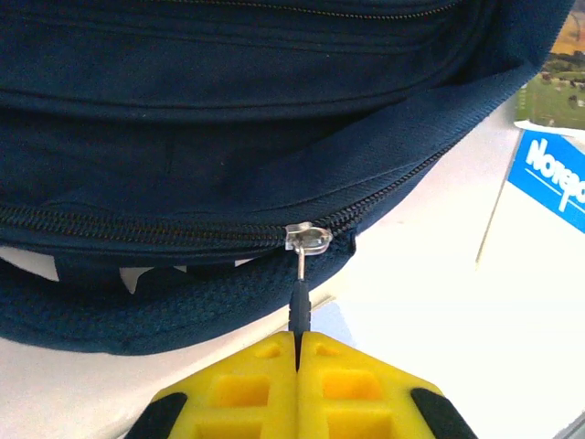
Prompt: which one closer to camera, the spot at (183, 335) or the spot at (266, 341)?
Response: The spot at (266, 341).

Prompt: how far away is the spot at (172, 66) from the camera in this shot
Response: 169 millimetres.

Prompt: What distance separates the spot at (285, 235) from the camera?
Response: 139 millimetres.

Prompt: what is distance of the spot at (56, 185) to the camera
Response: 158 millimetres.

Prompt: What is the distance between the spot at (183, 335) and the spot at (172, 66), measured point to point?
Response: 122 millimetres.

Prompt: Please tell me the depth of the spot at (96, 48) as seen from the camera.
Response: 158 millimetres.

